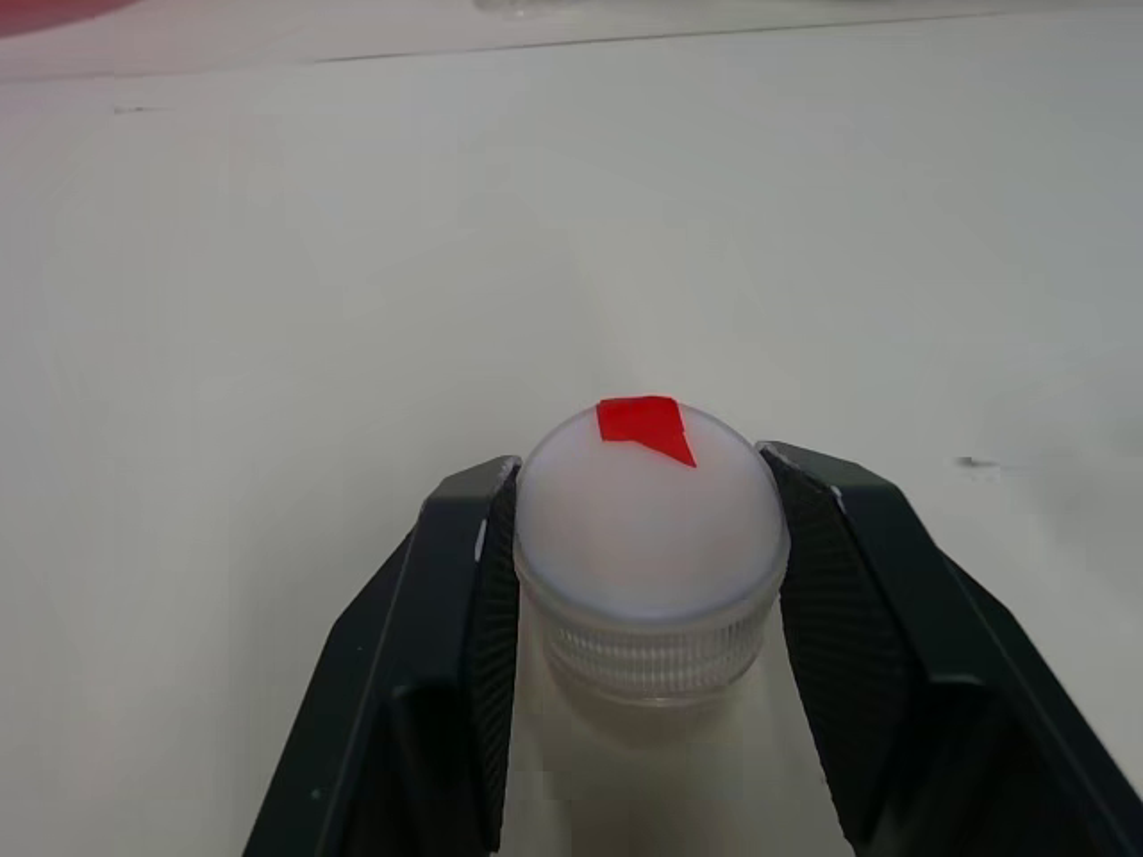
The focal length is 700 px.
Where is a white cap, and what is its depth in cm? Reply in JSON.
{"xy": [652, 554], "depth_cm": 8.1}
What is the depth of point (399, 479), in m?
0.12
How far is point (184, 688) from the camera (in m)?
0.09
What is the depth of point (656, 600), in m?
0.08
